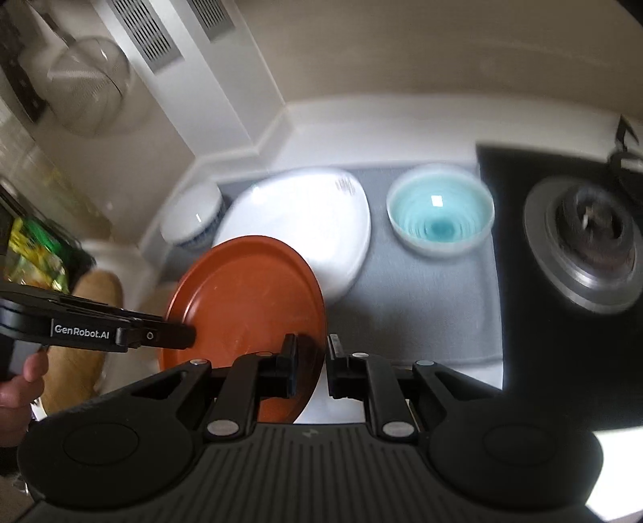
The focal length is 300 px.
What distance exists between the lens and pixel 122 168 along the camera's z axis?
40.2cm

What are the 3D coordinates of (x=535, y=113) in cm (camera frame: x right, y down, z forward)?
(38.9, -26.8, 35.7)

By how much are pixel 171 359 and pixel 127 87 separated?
0.418m

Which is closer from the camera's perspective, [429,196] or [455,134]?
[429,196]

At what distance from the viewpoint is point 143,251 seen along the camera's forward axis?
45.5 cm

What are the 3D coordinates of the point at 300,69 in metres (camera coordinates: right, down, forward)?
(-0.018, -0.368, 0.468)

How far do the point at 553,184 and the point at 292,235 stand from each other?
38.2cm

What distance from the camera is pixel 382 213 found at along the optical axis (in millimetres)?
375

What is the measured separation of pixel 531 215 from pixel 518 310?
5.28 inches

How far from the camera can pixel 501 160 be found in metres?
0.360

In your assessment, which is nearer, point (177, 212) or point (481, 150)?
point (481, 150)

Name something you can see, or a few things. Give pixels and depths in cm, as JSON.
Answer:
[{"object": "grey mat", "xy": [421, 305], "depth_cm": 29.6}]

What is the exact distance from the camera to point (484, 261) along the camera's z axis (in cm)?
29.1

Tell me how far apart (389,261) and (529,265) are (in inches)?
6.62

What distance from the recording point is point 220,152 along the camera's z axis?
1.716ft

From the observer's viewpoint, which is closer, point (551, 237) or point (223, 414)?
point (223, 414)

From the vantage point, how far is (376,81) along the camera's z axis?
448 millimetres

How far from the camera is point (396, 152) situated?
43.9 centimetres
